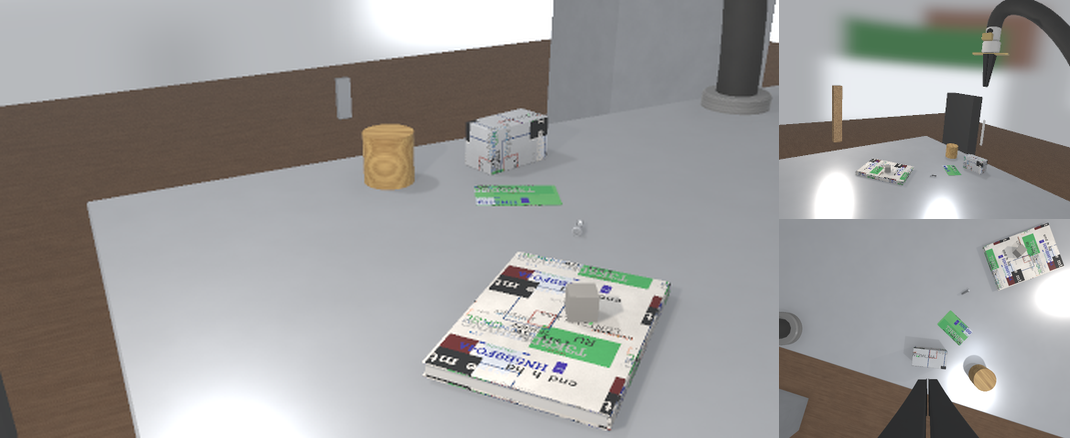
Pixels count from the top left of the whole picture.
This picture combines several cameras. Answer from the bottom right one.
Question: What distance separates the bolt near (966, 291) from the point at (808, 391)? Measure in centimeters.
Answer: Around 147.2 centimeters.

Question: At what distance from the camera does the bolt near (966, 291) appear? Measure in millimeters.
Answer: Its depth is about 500 millimeters.

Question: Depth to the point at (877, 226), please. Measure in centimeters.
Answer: 51.1 centimeters or so.

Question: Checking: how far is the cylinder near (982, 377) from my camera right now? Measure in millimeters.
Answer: The depth is 451 millimeters.

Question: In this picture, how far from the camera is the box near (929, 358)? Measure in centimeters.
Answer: The camera is 45.7 centimeters from the box near (929, 358).

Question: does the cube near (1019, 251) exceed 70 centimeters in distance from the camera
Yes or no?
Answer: No

